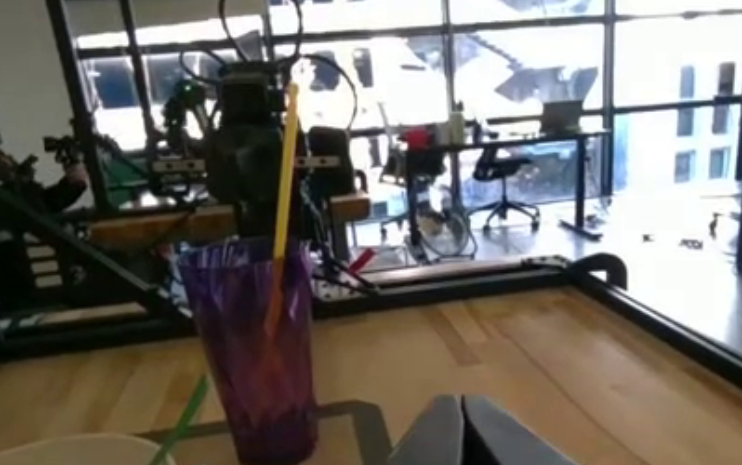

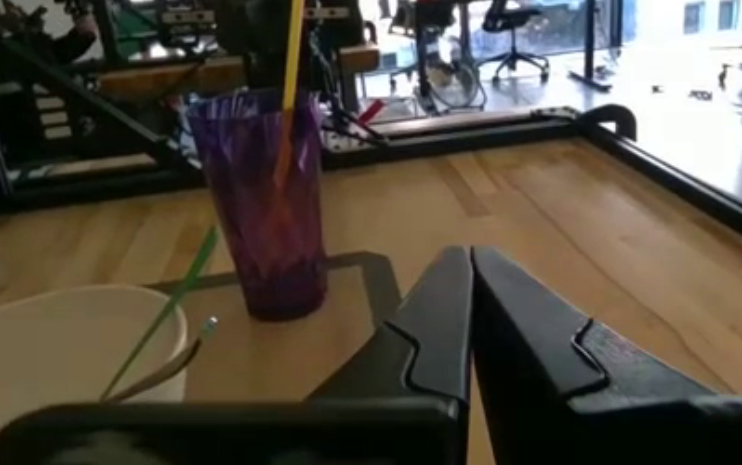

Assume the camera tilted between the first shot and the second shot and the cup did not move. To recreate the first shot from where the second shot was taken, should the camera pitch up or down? Up
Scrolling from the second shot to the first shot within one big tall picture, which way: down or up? Up
